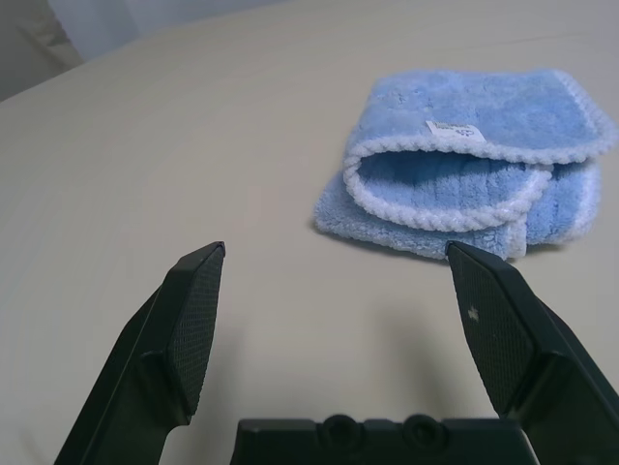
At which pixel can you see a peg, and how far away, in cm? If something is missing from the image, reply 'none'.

none

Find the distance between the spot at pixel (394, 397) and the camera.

15.5 centimeters

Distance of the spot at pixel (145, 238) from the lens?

28.0 centimeters

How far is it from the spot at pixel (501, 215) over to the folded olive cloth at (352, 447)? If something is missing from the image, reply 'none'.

none

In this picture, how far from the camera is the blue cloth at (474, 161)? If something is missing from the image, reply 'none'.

17.8 centimeters

